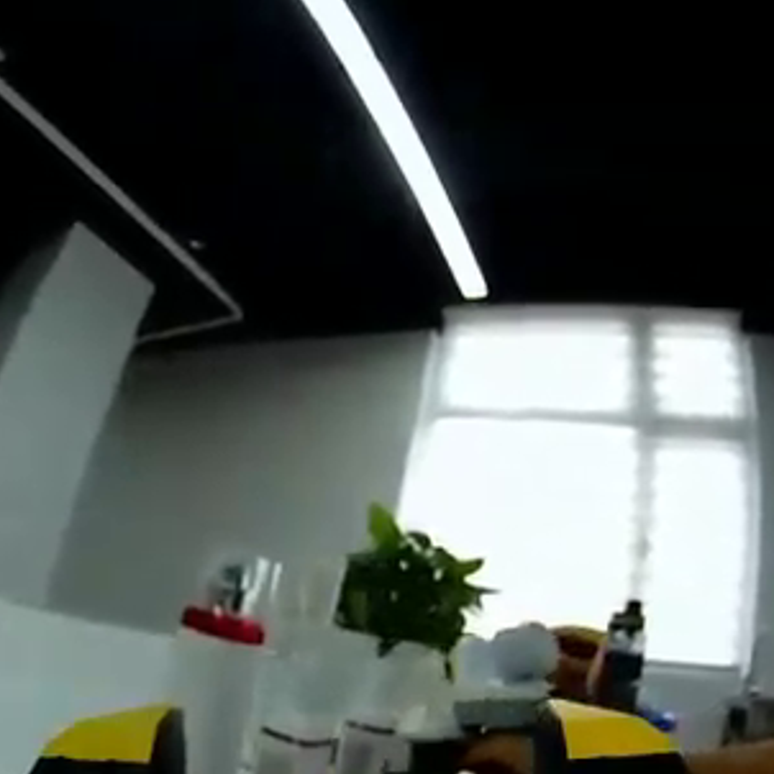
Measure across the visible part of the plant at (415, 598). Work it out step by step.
Actual size ≈ 24.7 cm
Edge pixels: (349, 563), (464, 625)
Size in pixels = √((464 - 349)² + (625 - 563)²) = 131 px
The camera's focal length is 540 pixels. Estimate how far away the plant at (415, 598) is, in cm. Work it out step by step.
Depth = focal length · actual size / size in pixels = 540 · 24.7 / 131 = 101.8 cm
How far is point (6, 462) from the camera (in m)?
2.360
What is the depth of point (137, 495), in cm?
349.6
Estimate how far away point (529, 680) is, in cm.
32.8
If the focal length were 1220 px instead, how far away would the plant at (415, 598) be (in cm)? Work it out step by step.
Depth = focal length · actual size / size in pixels = 1220 · 24.7 / 131 = 230.0 cm
